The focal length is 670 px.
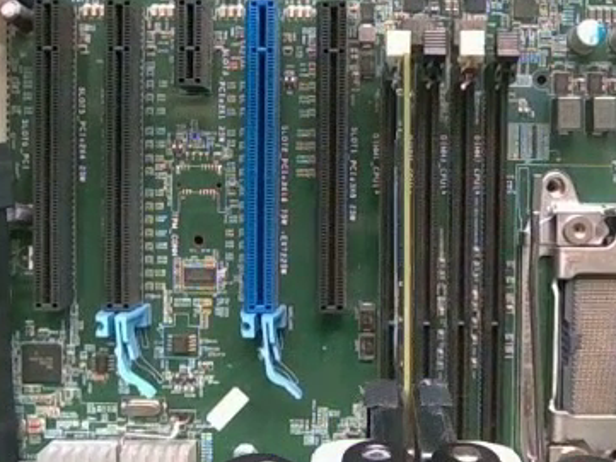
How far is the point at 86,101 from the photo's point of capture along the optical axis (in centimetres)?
20.4

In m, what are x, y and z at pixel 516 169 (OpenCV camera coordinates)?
(0.063, -0.018, 0.197)

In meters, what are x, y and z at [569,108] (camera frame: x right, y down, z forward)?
(0.077, -0.036, 0.191)

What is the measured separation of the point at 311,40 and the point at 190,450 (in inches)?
4.97

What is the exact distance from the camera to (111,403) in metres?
0.210

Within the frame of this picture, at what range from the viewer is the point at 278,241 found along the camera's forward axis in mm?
203

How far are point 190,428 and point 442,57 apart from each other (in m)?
0.133

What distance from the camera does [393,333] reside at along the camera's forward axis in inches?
7.93

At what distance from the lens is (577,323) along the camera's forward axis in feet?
0.646

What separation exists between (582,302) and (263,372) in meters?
0.098

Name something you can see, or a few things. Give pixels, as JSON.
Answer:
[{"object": "ram", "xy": [408, 249]}]

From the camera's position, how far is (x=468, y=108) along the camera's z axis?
0.194 m

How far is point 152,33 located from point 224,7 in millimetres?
23

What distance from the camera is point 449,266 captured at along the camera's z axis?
0.653 ft

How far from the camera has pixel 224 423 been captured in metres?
0.208
